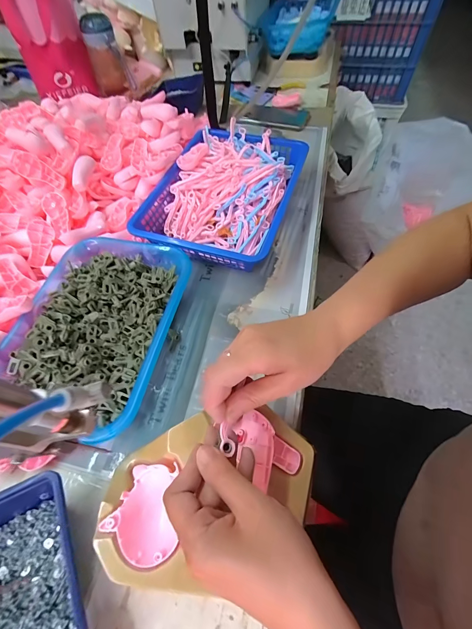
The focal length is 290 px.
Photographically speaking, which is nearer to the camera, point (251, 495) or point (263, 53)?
point (251, 495)

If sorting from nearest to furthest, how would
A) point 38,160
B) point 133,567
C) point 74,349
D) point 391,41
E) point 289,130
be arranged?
point 133,567, point 74,349, point 38,160, point 289,130, point 391,41

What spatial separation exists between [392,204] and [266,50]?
757 millimetres

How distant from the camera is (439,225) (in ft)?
0.974

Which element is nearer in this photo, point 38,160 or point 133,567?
point 133,567

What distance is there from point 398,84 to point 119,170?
1.219 m

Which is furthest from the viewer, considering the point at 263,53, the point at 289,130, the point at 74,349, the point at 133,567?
the point at 263,53

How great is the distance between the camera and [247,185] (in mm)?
483

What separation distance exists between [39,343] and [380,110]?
56.89 inches

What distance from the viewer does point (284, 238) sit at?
0.481 meters

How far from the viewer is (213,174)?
47.6 cm

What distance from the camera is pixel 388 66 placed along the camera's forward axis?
1065 mm

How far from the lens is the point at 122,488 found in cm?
28.0

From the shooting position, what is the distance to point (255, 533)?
177mm

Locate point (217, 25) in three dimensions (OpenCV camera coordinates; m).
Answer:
(-0.039, -0.615, 0.620)

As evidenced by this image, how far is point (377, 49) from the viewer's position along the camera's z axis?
1030 mm

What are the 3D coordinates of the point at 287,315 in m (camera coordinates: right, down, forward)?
(0.072, 0.002, 0.405)

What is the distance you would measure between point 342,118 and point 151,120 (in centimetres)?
79.7

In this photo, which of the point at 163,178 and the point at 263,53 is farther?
the point at 263,53

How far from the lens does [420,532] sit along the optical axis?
0.295 m

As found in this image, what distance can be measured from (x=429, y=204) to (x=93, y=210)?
4.122 feet

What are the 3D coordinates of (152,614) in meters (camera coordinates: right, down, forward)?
(-0.073, 0.264, 0.257)

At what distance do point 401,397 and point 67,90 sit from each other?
1.293 metres
